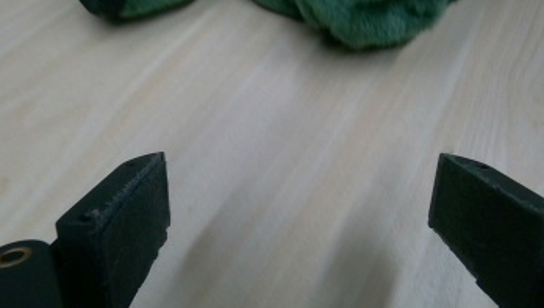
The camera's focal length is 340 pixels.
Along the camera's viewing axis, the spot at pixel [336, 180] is 0.130 m out.
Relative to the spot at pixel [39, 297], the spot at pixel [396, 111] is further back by 0.099 m.
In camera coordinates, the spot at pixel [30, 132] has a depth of 0.138 m.
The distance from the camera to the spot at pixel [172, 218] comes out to 0.122 m.
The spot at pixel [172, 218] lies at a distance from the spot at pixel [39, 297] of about 0.076 m.
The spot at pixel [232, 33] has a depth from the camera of 0.166 m.
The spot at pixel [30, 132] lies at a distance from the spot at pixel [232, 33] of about 0.098 m.
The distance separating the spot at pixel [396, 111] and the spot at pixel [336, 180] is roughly 0.043 m.
